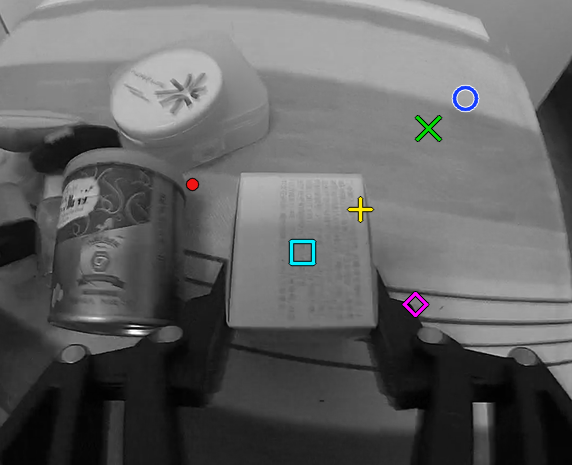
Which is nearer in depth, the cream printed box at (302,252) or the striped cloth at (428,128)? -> cream printed box
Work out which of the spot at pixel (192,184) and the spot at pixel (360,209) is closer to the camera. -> spot at pixel (360,209)
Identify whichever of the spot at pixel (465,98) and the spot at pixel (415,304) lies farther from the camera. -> spot at pixel (465,98)
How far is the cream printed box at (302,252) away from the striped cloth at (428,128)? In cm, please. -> 12.8
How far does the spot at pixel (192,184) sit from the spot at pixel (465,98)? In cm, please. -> 18.2
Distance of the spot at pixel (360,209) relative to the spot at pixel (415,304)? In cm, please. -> 6.2
